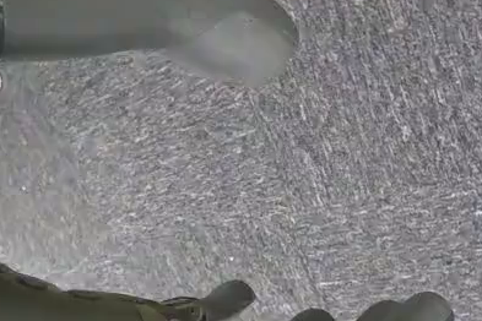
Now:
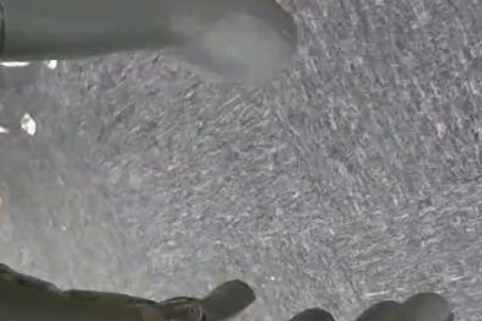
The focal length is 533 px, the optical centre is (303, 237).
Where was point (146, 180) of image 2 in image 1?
[112, 149]
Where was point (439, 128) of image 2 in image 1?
[404, 131]
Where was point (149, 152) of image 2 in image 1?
[117, 121]
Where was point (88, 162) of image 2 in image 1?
[54, 124]
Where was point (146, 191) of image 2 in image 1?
[111, 160]
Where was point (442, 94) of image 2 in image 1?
[409, 99]
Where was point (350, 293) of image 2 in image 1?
[305, 280]
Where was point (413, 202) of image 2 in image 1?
[373, 200]
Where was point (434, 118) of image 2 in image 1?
[400, 121]
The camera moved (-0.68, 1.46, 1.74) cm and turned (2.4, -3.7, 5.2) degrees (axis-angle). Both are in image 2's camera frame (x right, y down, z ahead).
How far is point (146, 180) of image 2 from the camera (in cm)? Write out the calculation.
In image 1: (112, 149)
Lens distortion: small
With the camera's turn undone = (112, 149) rotated by (-2.4, 3.7, -5.2) degrees = (145, 189)
Parallax in y = 189 − 180 = 9 px, too small to triangulate
Estimated depth ≈ 103.2 cm
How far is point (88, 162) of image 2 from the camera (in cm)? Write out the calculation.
In image 1: (54, 124)
Lens distortion: small
With the camera's turn undone = (54, 124) rotated by (-2.4, 3.7, -5.2) degrees = (88, 171)
Parallax in y = 171 − 162 = 9 px, too small to triangulate
Estimated depth ≈ 111.8 cm
